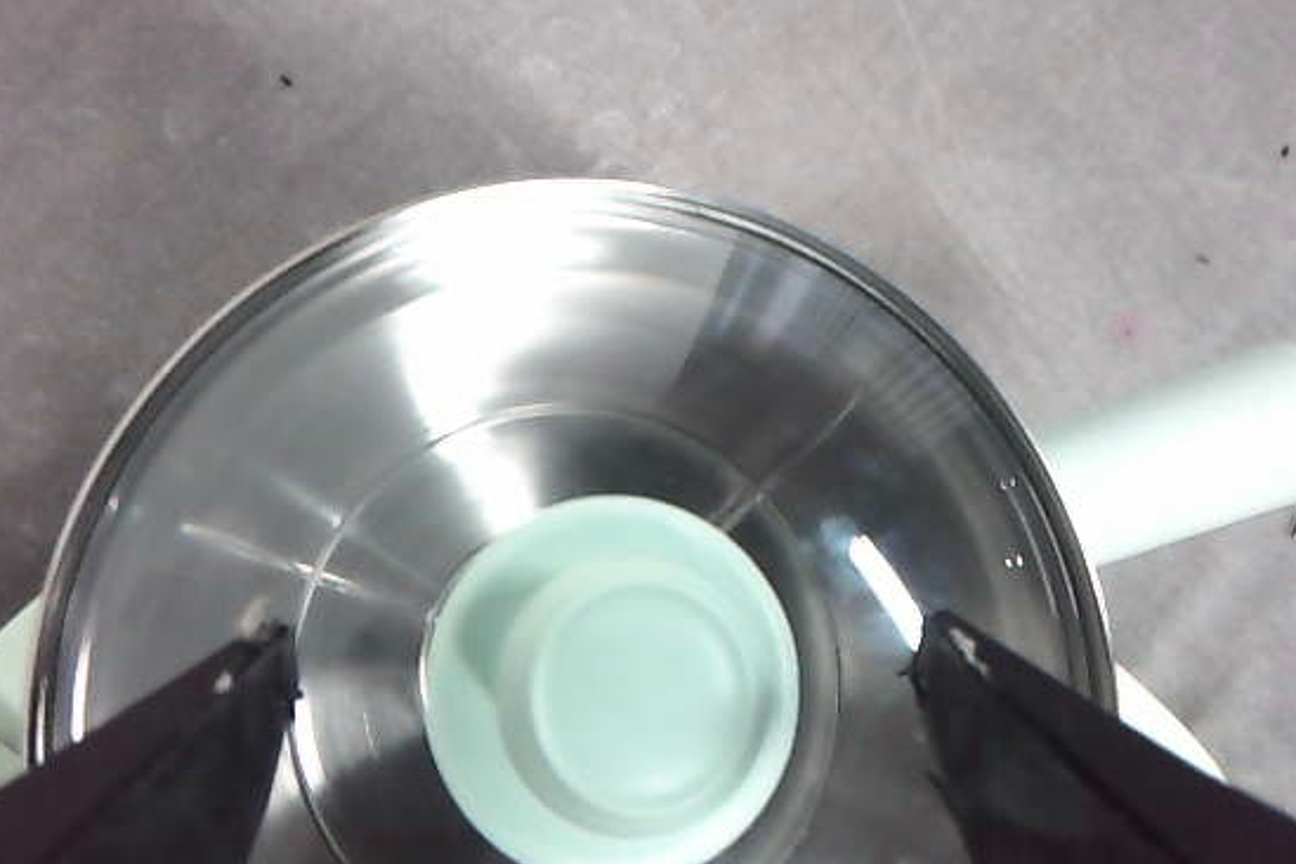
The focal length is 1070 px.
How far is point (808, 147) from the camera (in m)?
0.34
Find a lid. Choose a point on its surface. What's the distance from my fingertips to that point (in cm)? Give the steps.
Where the fingertips would meet: pixel (616, 650), depth ≈ 12.3 cm
Lid: pixel (593, 657), depth ≈ 11.9 cm
Ahead = object depth − fingertip depth = 11.9 − 12.3 = -0.4 cm
Right of the fingertips ≈ -0.3 cm
Down from the fingertips ≈ 0.0 cm
Straight-line distance = √(ahead² + right² + down²) = √((-0.4)² + (-0.3)² + 0.0²) = 0.5 cm
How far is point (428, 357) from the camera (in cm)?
17.8
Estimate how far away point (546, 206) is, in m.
0.17
